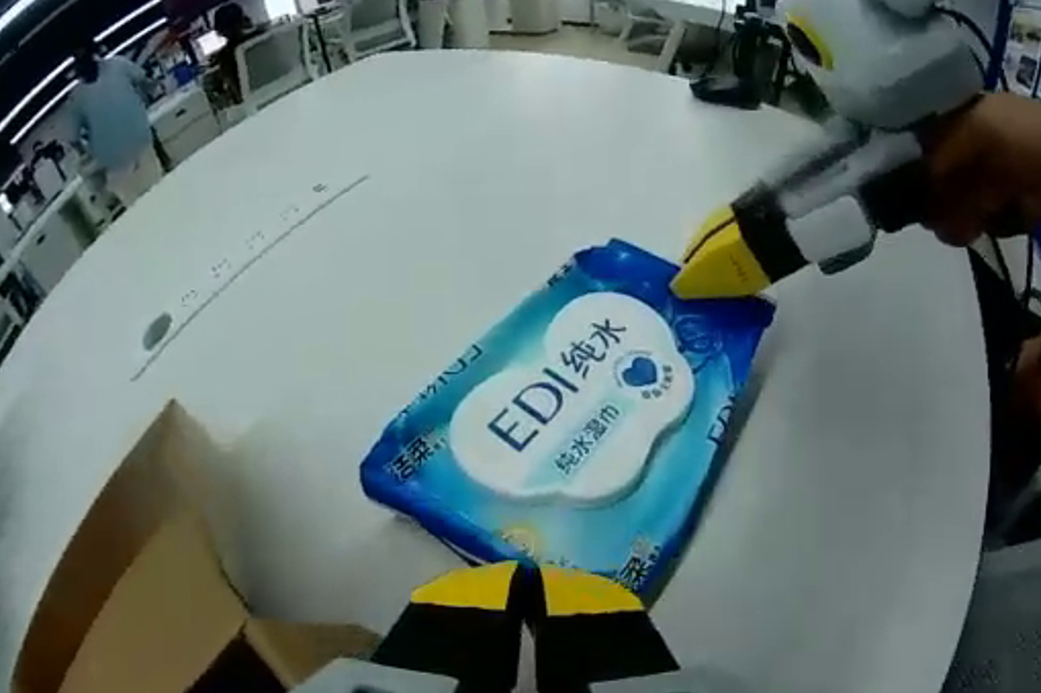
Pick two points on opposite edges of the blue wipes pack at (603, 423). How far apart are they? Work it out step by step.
Physical size ≈ 11.3 cm
Opposite edges: (455, 362), (714, 469)
Apparent size = √((714 - 455)² + (469 - 362)²) = 280 px
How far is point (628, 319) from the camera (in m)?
0.191
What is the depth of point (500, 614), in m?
0.081
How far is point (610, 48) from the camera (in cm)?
286.3
